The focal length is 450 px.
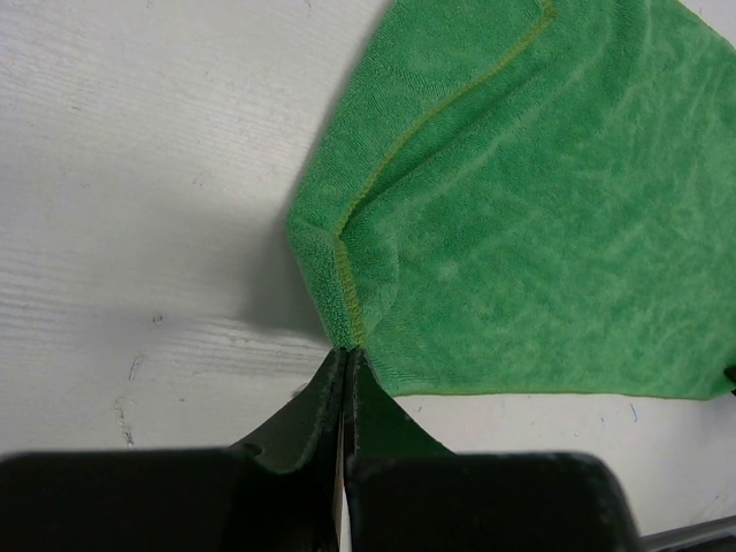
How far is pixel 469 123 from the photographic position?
9.64 inches

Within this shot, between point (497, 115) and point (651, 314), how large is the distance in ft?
0.777

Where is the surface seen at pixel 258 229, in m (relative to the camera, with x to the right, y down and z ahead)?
(-0.053, -0.023, 0.203)

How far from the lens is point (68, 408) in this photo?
18.2 cm

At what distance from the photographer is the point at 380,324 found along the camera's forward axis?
9.53 inches

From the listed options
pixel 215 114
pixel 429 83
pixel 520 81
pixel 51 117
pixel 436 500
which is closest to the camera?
pixel 436 500

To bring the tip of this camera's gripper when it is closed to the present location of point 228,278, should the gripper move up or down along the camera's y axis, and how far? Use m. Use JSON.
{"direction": "up", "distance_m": 0.025}

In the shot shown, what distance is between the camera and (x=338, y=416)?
0.297ft

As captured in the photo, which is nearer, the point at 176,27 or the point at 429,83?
the point at 176,27

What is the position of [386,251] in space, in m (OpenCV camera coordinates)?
(0.006, -0.015, 0.230)

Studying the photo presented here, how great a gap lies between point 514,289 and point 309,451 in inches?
9.48

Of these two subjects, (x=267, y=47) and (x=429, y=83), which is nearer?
(x=267, y=47)

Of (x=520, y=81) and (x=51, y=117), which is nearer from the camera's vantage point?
(x=51, y=117)

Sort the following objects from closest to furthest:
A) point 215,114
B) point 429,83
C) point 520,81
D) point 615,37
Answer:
point 215,114, point 429,83, point 520,81, point 615,37

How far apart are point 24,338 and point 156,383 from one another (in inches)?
2.04

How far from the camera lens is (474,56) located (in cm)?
23.3

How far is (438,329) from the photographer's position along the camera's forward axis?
0.264m

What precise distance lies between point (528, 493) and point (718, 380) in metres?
0.543

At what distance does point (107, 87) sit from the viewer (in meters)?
0.165

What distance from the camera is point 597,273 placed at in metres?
0.325

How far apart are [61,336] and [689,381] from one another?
0.497 m

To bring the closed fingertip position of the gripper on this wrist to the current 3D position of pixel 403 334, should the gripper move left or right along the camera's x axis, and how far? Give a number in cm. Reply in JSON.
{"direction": "right", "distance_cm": 2.4}

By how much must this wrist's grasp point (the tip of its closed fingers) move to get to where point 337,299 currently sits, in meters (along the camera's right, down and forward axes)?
(-0.008, -0.016, 0.047)

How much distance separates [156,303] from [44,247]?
45mm

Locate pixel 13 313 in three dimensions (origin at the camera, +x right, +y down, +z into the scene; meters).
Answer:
(-0.136, 0.013, 0.166)

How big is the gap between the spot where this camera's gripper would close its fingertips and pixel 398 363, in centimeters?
10.9

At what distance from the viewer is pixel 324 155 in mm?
209
